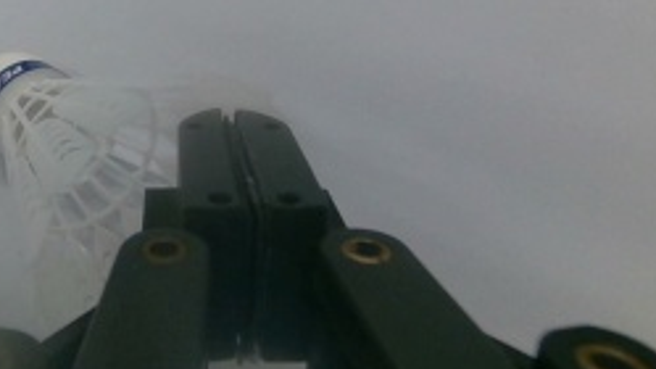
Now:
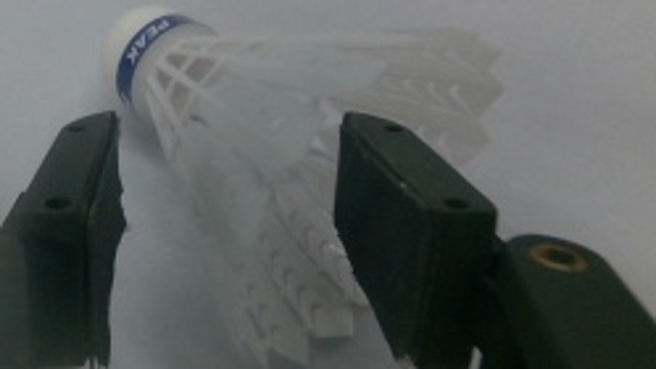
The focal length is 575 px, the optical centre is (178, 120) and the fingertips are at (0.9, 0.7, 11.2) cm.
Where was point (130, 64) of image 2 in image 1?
out of view
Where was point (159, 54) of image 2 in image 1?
[12, 95]
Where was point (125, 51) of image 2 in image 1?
out of view
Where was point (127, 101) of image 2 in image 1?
out of view
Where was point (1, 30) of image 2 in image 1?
out of view
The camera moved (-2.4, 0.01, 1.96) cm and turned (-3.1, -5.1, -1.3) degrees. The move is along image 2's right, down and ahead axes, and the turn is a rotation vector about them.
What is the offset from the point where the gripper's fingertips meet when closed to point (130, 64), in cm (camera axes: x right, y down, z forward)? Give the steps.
In image 1: out of view, so can't triangulate
Depth by eye ≈ 12.5 cm
Right of the camera = (x - centre x) × depth / focal length = (130 - 178) × 12.5 / 575 = -1.0 cm
Down from the camera = (y - centre y) × depth / focal length = (64 - 120) × 12.5 / 575 = -1.2 cm
Offset = (right, down, depth) - fingertips = (-1.0, -1.2, 12.5) - (0.9, 0.7, 11.2) = (-1.9, -1.9, 1.3) cm
Is that point where the fingertips would close? no
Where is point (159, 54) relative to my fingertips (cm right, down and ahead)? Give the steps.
In image 1: (12, 95)
Lens distortion: small
Corrected for the turn = (12, 95) rotated by (3.1, 5.1, 1.3) degrees = (67, 61)
Shift in x = 67 - 159 = -92 px
Pixels from centre = 67 - 178 = -111 px
Depth = (focal length × move right - pixels from centre × move ahead) / shift = (575 × (-2.4) - (-111) × 1.96) / (-92) = (-1380 - (-217.56)) / (-92) = -1162.44 / (-92) = 12.6 cm
Right of the camera = (x - centre x) × depth / focal length = (159 - 178) × 12.6 / 575 = -0.4 cm
Down from the camera = (y - centre y) × depth / focal length = (54 - 120) × 12.6 / 575 = -1.4 cm
Offset = (right, down, depth) - fingertips = (-0.4, -1.4, 12.6) - (0.9, 0.7, 11.2) = (-1.3, -2.1, 1.4) cm
Is that point where the fingertips would close? no
